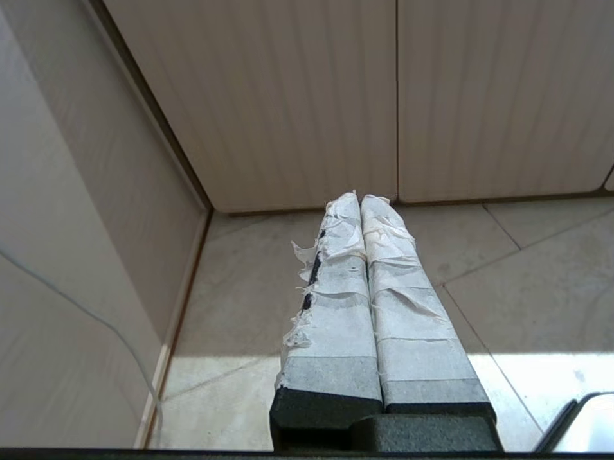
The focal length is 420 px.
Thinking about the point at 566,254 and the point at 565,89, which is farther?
the point at 566,254

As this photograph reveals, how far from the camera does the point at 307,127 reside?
770 mm

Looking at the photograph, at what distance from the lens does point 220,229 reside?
3.357ft

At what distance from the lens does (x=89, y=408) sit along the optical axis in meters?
0.608

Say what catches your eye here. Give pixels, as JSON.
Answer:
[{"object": "thin cable", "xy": [42, 279]}]

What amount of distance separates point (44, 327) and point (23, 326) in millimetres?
32

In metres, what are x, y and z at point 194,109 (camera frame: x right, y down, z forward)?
(-0.201, -0.217, 0.760)

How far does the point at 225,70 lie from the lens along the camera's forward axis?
27.07 inches

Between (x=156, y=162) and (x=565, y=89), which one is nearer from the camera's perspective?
(x=565, y=89)

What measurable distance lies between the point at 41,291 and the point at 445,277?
0.684 metres

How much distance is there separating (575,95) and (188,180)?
0.773m

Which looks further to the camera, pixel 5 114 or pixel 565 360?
pixel 565 360

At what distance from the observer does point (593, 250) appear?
31.91 inches

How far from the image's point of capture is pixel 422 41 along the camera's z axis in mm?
620

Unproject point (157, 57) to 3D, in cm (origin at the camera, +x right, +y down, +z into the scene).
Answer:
(-23.7, -27.6, 67.7)

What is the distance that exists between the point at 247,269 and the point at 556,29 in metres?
0.711

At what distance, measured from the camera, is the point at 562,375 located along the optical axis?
681mm

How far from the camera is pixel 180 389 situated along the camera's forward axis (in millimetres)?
786
